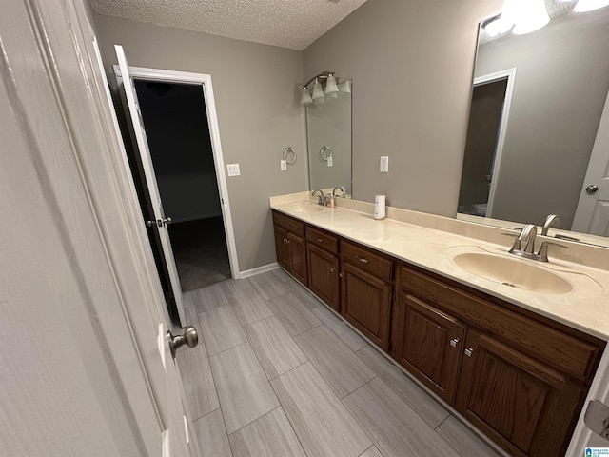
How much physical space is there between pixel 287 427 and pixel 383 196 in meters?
1.69

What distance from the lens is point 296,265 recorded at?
2586 mm

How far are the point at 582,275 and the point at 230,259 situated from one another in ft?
8.88

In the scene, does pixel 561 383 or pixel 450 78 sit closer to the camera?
pixel 561 383

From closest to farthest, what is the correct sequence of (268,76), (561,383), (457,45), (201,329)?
1. (561,383)
2. (457,45)
3. (201,329)
4. (268,76)

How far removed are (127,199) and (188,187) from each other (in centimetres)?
548

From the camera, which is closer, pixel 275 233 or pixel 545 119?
pixel 545 119

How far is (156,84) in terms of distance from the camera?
141 inches

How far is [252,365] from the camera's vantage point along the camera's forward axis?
5.53 feet

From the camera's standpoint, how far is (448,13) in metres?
1.46

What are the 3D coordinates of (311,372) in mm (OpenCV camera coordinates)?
(47, 941, 1595)

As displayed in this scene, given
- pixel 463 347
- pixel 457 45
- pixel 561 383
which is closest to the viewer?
pixel 561 383

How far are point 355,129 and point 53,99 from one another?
7.45 ft

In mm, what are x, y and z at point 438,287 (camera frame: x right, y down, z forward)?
(655, 287, 1196)

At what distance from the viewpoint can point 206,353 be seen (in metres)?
1.80

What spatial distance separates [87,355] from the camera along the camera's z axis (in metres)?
0.22

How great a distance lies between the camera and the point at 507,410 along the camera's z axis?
103cm

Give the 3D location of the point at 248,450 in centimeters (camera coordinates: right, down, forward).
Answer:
(-27, 109, 120)

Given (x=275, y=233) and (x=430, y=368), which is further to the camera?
(x=275, y=233)

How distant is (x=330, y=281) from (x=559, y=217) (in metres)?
1.42

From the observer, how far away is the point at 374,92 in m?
2.01

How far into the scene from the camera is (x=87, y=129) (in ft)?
1.08

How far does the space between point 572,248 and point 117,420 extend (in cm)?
176
